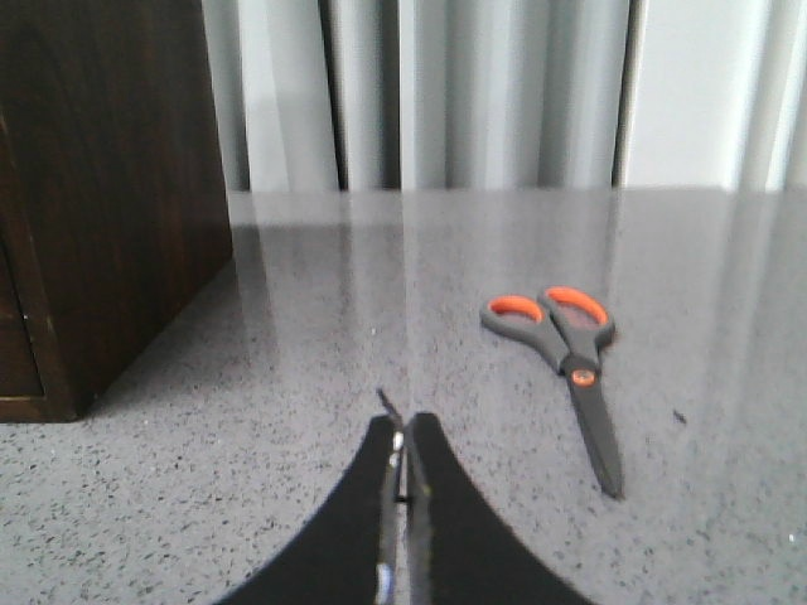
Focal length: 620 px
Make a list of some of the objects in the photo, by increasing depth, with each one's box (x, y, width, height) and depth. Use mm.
- dark brown wooden box: [0, 0, 232, 421], 329 mm
- gray and orange scissors: [480, 286, 143, 213], 366 mm

